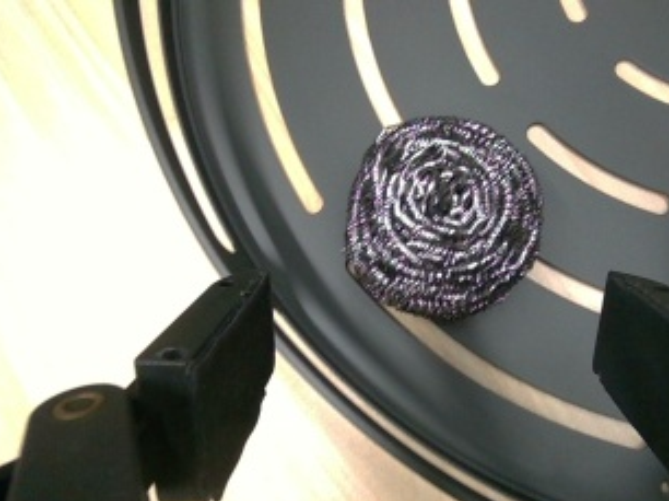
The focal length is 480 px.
The estimated width of the round steel scouring ball at x=444, y=206 is six centimetres.
Between the dark grey quarter-round corner rack at x=532, y=464 and the round steel scouring ball at x=444, y=206, the greater distance from the camera belongs to the dark grey quarter-round corner rack.
